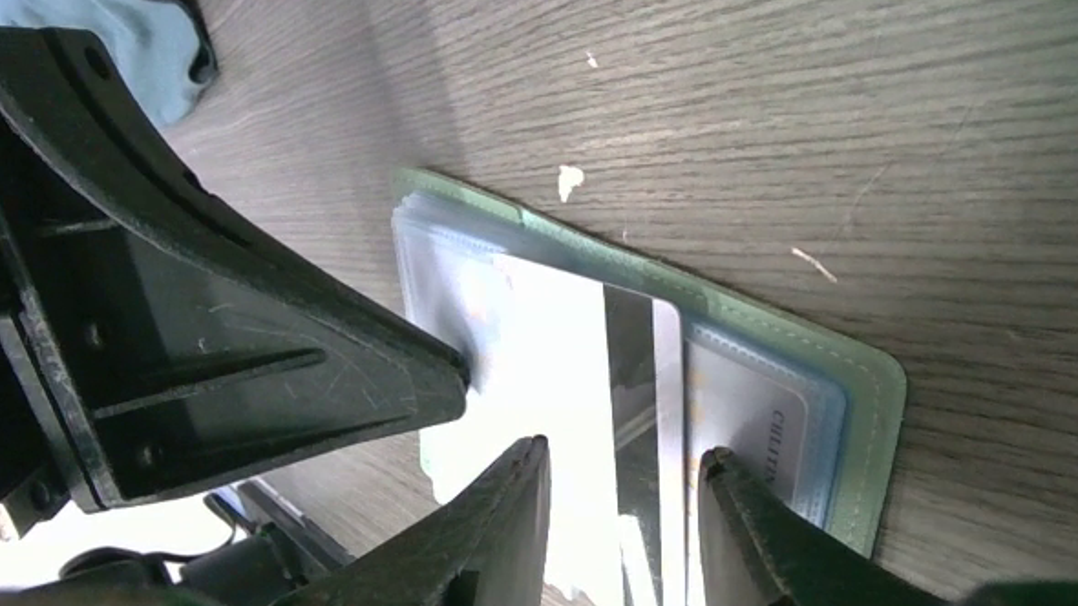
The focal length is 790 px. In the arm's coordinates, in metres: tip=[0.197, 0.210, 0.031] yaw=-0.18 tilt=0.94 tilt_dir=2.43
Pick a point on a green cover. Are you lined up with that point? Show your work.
Green cover: pixel (859, 365)
Spot straight below the gripper: (670, 438)
Gap right in the picture ≈ 0.034 m
Gap up in the picture ≈ 0.025 m
Picture right, in the arm's axes = (cos(yaw), sin(yaw)) = (cos(-0.18), sin(-0.18)) = (0.984, -0.179)
Picture up, in the arm's axes = (-sin(yaw), cos(yaw)) = (0.179, 0.984)
Move = gap right × picture right + gap up × picture up = 0.034 × (0.984, -0.179) + 0.025 × (0.179, 0.984) = (0.038, 0.019) m
Goal = tip + move = (0.197, 0.210) + (0.038, 0.019) = (0.235, 0.229) m
Distance to move = √(0.038² + 0.019²) = 0.042 m
Lined up (within 0.02 m)? 0.042 ≥ 0.02, so no
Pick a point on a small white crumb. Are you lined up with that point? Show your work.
Small white crumb: pixel (574, 174)
Spot straight below the gripper: (670, 438)
Gap right in the picture ≈ -0.040 m
Gap up in the picture ≈ 0.045 m
Picture right, in the arm's axes = (cos(yaw), sin(yaw)) = (cos(-0.18), sin(-0.18)) = (0.984, -0.179)
Picture up, in the arm's axes = (-sin(yaw), cos(yaw)) = (0.179, 0.984)
Move = gap right × picture right + gap up × picture up = -0.040 × (0.984, -0.179) + 0.045 × (0.179, 0.984) = (-0.031, 0.051) m
Goal = tip + move = (0.197, 0.210) + (-0.031, 0.051) = (0.166, 0.261) m
Distance to move = √((-0.031)² + 0.051²) = 0.060 m
Lined up (within 0.02 m)? 0.060 ≥ 0.02, so no
